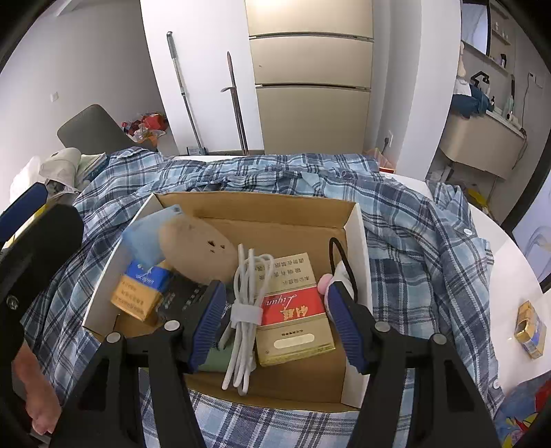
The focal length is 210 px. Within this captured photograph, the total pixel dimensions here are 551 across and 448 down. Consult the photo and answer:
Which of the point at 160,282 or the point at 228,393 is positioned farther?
the point at 160,282

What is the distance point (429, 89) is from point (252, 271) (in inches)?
46.27

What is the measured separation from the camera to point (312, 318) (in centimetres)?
14.7

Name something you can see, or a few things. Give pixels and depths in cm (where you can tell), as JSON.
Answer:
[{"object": "cardboard box", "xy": [358, 248], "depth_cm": 17.5}, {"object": "tan round cushion", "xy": [198, 250], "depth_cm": 16.9}, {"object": "red cigarette pack", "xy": [293, 305], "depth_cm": 15.5}, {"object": "coiled white cable", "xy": [246, 310]}]

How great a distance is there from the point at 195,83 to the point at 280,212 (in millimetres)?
1562

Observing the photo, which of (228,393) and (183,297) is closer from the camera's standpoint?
(228,393)

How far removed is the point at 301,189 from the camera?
271mm

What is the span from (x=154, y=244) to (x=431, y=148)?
52.66 inches

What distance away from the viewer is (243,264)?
0.540 ft

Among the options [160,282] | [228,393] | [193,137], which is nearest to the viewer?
[228,393]

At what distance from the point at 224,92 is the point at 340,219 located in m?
1.496

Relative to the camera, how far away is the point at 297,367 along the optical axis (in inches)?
5.57

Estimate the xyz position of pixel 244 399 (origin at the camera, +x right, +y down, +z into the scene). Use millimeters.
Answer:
(-20, 113, 107)

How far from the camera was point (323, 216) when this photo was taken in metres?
0.217

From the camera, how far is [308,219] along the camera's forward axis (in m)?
0.223

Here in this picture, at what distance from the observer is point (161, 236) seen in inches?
6.28

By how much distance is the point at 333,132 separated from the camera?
0.926 metres

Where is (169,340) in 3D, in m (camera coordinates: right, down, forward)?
(-0.039, 0.041, 0.064)
